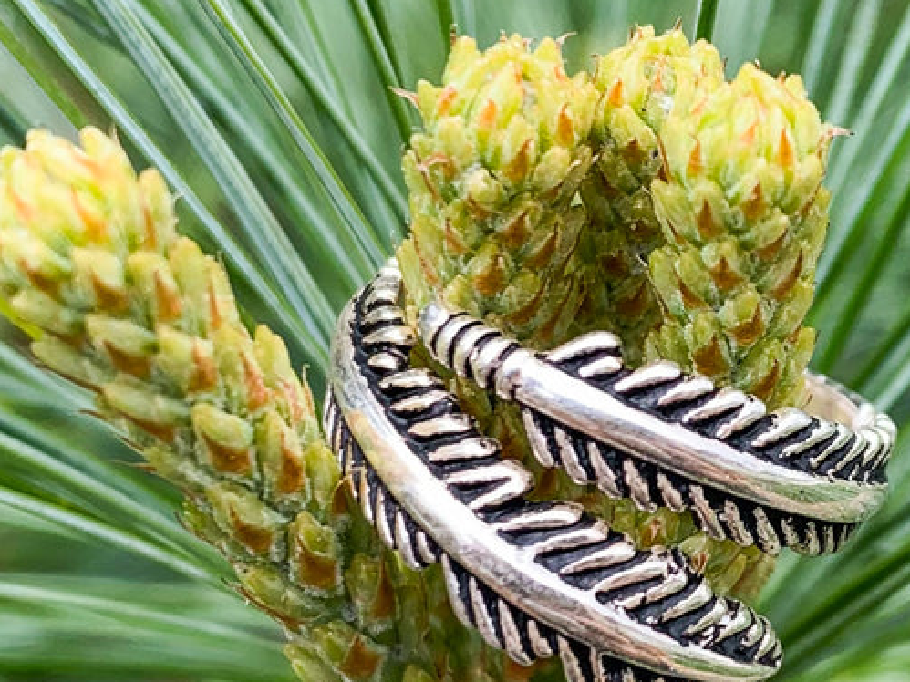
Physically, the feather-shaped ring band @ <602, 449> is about 21 millimetres in length.
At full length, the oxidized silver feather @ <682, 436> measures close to 20 millimetres.
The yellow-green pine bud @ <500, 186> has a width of 7 millimetres.
